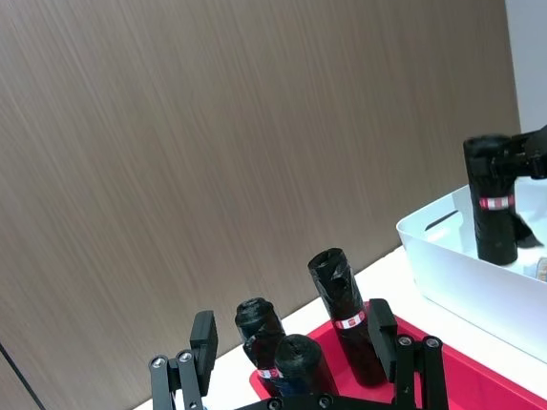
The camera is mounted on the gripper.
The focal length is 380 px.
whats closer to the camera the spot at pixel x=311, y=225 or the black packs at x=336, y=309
The black packs at x=336, y=309
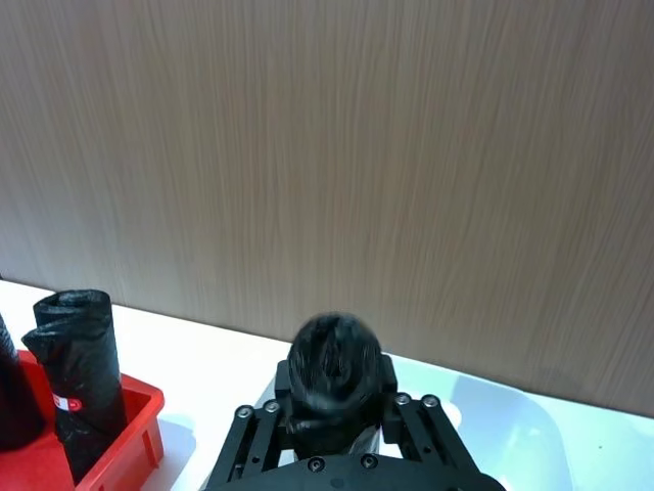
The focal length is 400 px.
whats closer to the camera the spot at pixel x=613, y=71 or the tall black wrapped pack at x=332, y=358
The tall black wrapped pack at x=332, y=358
